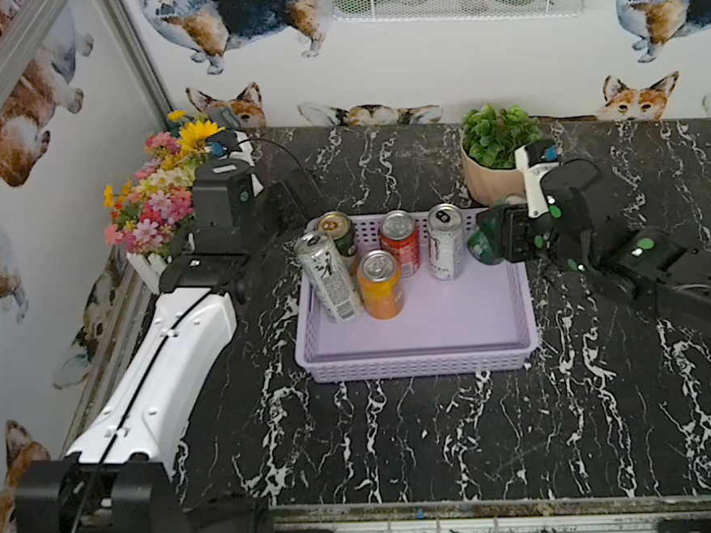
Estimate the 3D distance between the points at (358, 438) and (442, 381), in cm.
14.3
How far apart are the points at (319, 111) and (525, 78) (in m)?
0.42
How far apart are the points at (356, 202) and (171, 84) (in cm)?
43.5
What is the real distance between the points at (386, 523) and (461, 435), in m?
0.15
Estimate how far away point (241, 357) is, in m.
0.93
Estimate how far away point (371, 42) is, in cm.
113.0
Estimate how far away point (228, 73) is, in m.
1.17
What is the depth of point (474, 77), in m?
1.20
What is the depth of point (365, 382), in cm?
90.2
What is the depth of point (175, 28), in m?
1.09
